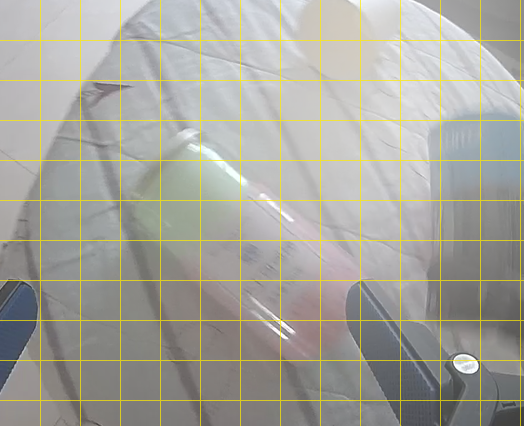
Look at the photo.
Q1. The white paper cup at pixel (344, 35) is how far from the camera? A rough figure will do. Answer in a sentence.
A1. It's 265 millimeters away.

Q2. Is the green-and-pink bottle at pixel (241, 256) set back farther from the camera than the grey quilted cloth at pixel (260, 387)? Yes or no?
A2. no

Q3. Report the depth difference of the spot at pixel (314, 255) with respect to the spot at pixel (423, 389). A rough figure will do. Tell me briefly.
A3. by 113 millimeters

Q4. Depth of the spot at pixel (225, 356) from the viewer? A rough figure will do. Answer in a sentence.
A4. I'd estimate 220 millimeters.

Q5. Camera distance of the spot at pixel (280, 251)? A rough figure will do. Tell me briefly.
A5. About 182 millimeters from the camera.

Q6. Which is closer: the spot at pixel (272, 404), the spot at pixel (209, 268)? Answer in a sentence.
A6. The spot at pixel (209, 268) is closest.

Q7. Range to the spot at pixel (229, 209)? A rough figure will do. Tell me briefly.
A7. Close to 183 millimeters.

